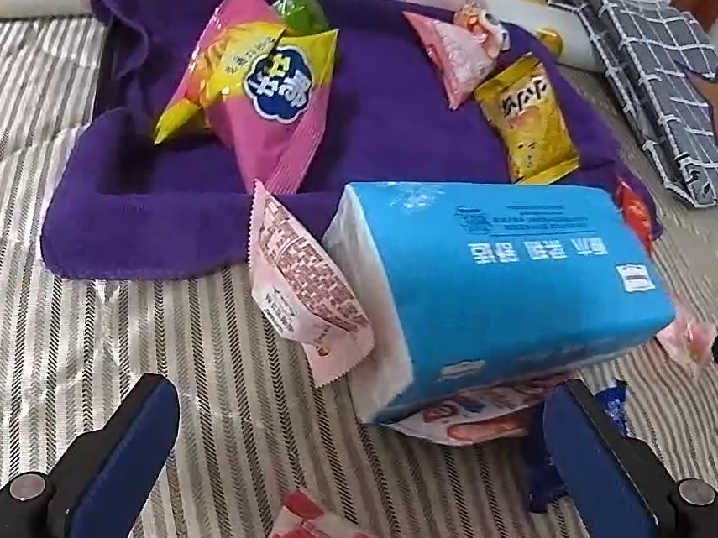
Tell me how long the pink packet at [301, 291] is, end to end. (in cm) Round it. close to 7 cm
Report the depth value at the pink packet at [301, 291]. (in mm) It's roughly 188 mm from the lens.
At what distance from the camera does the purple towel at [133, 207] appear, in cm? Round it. I'd say 19 cm.
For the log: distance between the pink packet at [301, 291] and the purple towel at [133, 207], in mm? I'd say 76 mm.
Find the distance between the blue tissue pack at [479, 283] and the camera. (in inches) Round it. It's roughly 7 in from the lens.
